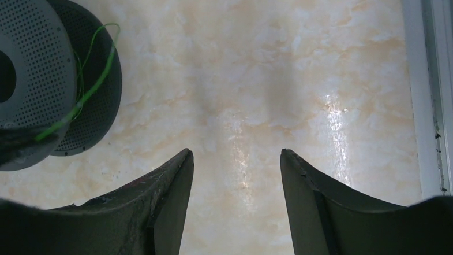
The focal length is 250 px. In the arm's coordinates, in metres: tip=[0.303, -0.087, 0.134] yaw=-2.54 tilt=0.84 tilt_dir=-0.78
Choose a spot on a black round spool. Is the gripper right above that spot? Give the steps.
Black round spool: at (90, 125)
Where the gripper would land: (264, 132)
Error right in the image ≈ -0.219 m
Error up in the image ≈ 0.004 m
Image right, in the arm's axes = (cos(yaw), sin(yaw)) = (cos(-2.54), sin(-2.54)) = (-0.824, -0.566)
Image up, in the arm's axes = (-sin(yaw), cos(yaw)) = (0.566, -0.824)
Move = error right × image right + error up × image up = -0.219 × (-0.824, -0.566) + 0.004 × (0.566, -0.824) = (0.183, 0.121) m
Goal = tip + move = (0.303, -0.087) + (0.183, 0.121) = (0.486, 0.034) m
Length of the move = √(0.183² + 0.121²) = 0.219 m
Lined up (within 0.02 m)? 0.219 ≥ 0.02, so no
